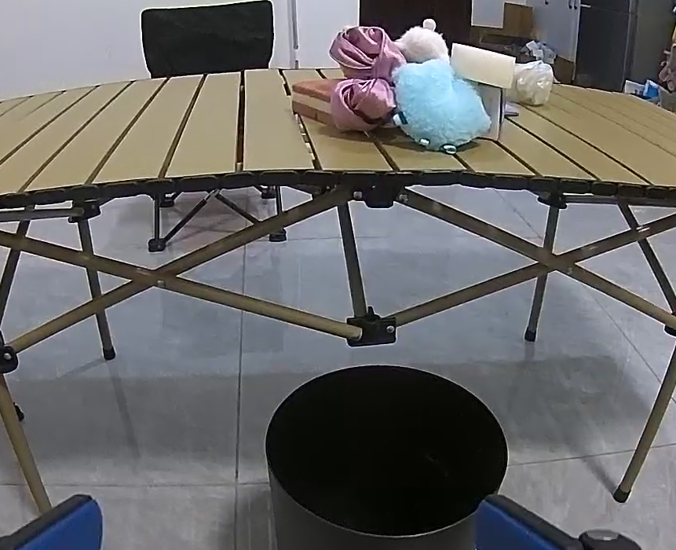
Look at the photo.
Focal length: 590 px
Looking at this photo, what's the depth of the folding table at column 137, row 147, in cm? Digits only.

51

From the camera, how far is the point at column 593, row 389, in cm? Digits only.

101

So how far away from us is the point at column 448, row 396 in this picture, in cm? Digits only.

57

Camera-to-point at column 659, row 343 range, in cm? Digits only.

114

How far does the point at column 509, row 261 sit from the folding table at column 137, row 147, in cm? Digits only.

113

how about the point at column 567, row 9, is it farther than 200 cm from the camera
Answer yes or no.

yes

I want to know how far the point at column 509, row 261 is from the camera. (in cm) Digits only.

145

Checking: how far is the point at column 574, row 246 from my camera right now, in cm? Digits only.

156

